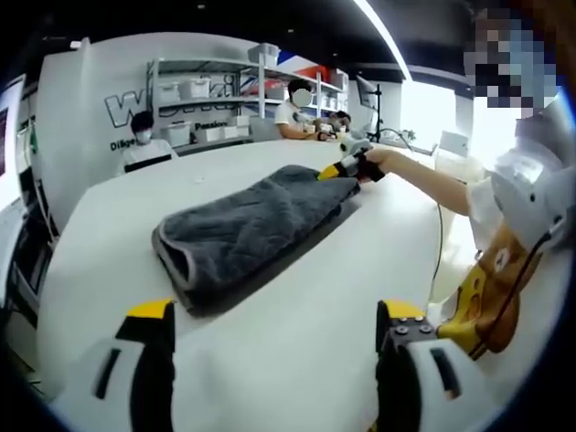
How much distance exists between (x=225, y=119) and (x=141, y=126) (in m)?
1.605

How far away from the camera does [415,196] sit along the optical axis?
442mm

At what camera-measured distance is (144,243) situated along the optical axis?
248 mm

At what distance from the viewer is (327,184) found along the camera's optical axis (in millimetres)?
373

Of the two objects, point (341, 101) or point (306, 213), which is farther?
point (341, 101)

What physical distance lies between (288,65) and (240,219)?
437.3 cm

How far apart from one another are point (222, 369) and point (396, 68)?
241.68 inches

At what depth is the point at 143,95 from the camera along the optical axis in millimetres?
1525

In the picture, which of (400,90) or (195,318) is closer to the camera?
(195,318)

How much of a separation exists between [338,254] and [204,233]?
0.174m

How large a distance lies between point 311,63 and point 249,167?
469.4 centimetres

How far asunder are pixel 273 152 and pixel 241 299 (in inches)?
33.16

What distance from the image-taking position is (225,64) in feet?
6.446

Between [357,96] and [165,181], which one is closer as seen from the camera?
[165,181]

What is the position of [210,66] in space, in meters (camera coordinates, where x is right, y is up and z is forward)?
(-1.074, 2.103, 1.920)

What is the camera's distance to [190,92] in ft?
5.399

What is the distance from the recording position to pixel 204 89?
1.765 meters

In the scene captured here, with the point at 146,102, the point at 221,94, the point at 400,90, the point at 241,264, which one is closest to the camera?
the point at 241,264

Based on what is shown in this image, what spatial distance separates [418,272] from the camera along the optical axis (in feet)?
0.664

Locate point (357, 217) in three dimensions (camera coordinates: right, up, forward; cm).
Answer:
(12.7, -0.3, 33.5)

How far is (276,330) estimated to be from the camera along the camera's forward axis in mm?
149

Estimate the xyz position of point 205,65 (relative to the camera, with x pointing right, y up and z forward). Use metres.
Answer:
(-1.115, 2.049, 1.826)

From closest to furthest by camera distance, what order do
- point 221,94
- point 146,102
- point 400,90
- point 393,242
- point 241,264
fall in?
point 241,264 < point 393,242 < point 146,102 < point 221,94 < point 400,90
